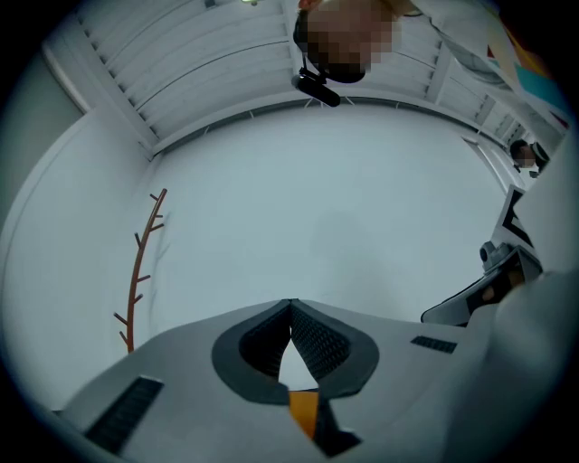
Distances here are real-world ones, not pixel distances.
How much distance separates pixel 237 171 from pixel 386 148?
1.082 metres

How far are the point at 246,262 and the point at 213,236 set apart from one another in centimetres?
25.3

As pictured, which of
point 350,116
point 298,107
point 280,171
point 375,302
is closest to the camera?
point 375,302

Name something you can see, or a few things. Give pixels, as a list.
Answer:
- brown branch-shaped coat stand [136, 272]

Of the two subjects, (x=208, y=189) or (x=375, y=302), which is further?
(x=208, y=189)

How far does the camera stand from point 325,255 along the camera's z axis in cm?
57.2

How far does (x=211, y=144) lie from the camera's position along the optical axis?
3.574 ft

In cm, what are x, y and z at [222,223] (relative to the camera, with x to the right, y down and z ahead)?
(-37.2, -4.5, 69.9)

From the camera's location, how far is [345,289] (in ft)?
1.668

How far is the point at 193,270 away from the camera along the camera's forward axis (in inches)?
23.86

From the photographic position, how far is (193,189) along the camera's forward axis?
2.792ft

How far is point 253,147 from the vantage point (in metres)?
0.939

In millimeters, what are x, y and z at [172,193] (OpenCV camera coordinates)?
(-953, -316, 881)

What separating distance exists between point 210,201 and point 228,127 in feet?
3.349

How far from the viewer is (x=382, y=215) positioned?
603 millimetres

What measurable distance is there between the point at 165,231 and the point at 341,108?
6.280ft

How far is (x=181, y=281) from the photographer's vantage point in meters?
0.587

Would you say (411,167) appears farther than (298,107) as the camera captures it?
No
